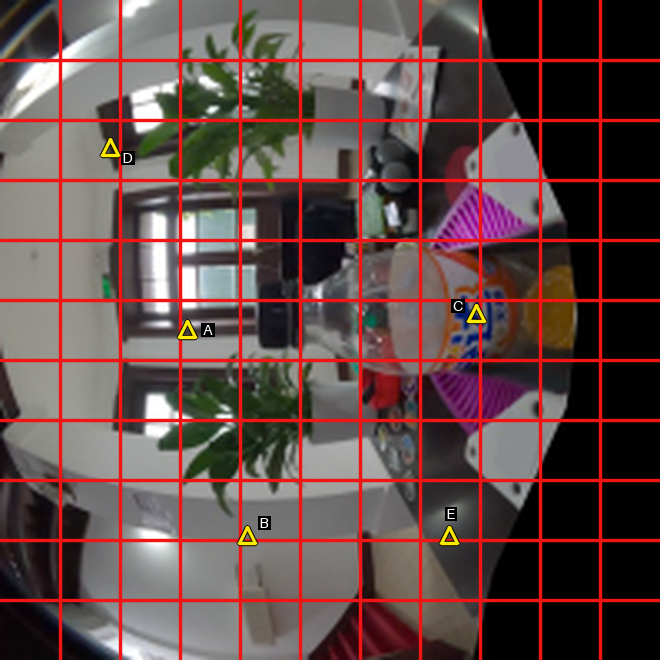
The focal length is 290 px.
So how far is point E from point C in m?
Around 0.42 meters

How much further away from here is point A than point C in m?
Around 3.17 meters

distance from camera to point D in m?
Around 2.16 meters

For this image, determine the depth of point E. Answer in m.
Around 0.33 meters

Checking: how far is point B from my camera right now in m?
Around 1.18 meters

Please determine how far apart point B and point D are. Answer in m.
Around 4.07 meters

